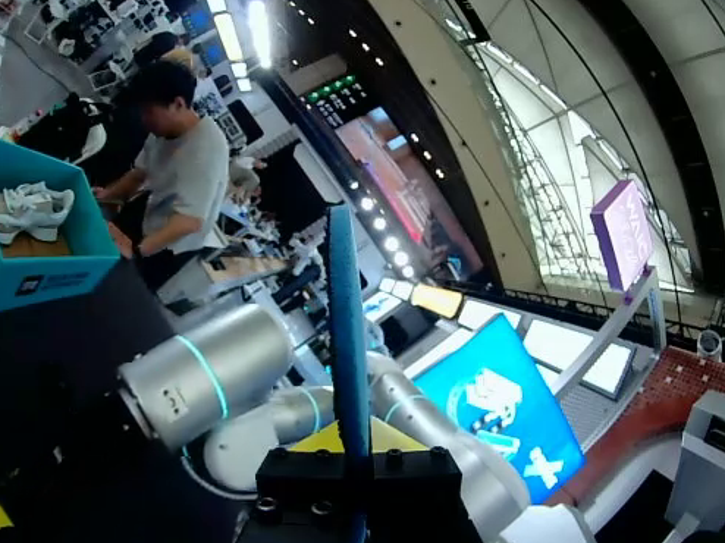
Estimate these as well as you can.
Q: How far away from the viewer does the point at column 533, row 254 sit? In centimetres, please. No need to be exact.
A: 602
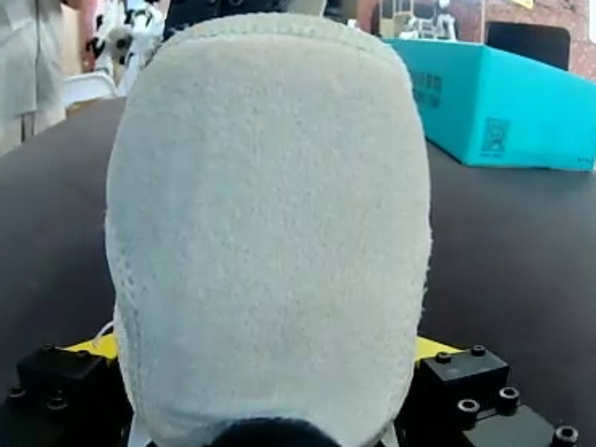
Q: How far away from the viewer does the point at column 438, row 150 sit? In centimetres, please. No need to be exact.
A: 41
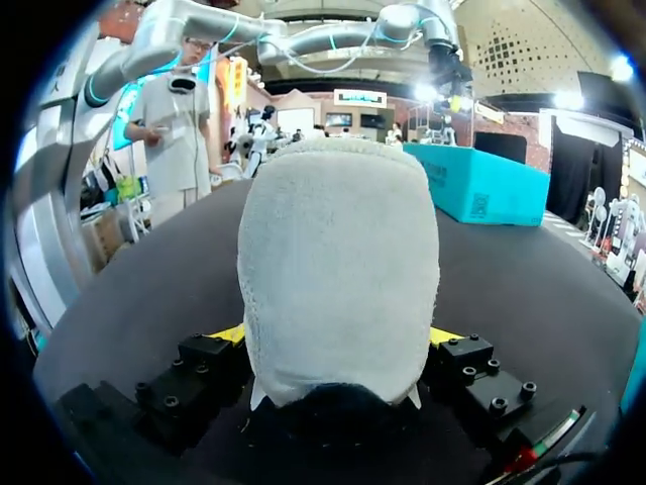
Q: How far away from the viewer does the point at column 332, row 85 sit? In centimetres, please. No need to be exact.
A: 529
